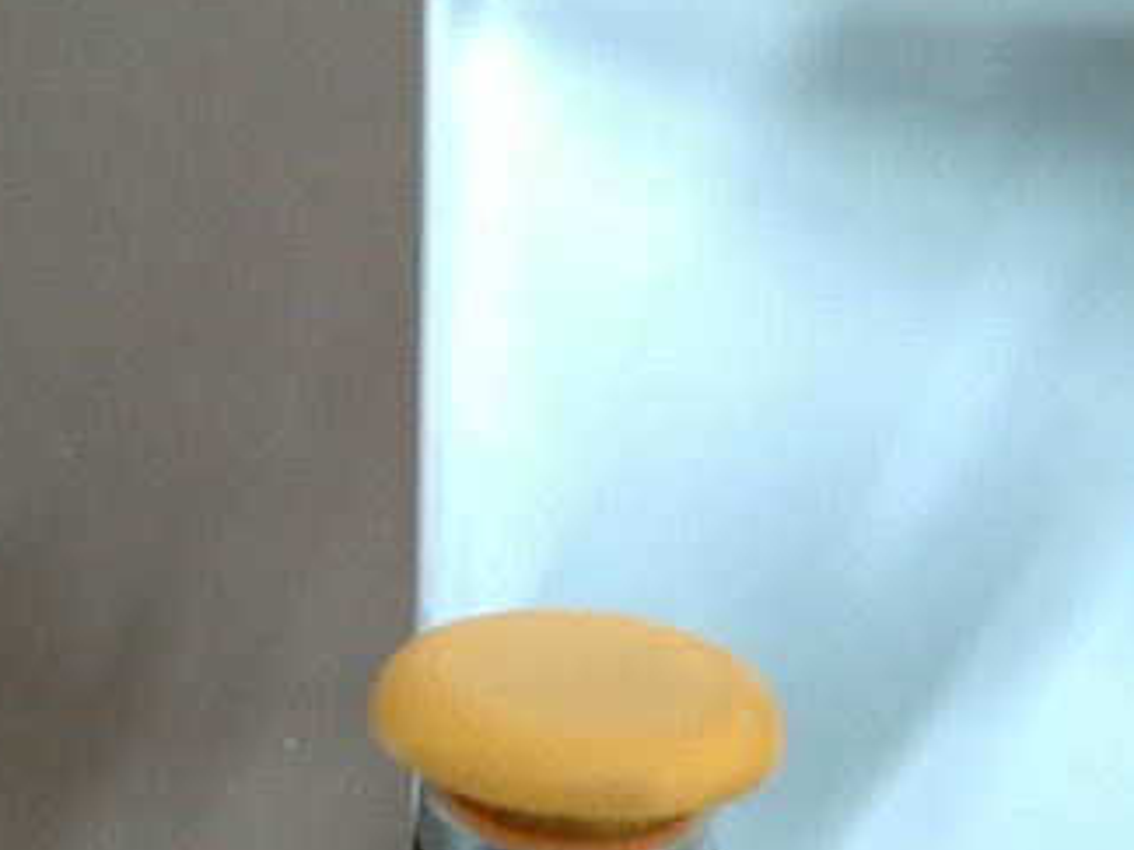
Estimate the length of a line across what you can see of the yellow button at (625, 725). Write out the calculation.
Physical span: about 3.8 cm
Endpoints: (372, 725), (778, 725)
Span in the image = 778 - 372 = 406 px
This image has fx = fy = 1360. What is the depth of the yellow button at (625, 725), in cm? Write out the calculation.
Depth = focal length * physical span / span in the image = 1360 * 3.8 / 406 = 12.7 cm
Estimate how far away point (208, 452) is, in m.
0.39
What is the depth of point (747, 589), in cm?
18.6
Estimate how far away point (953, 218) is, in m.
0.17
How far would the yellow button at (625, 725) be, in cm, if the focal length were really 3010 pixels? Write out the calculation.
Depth = focal length * physical span / span in the image = 3010 * 3.8 / 406 = 28.2 cm
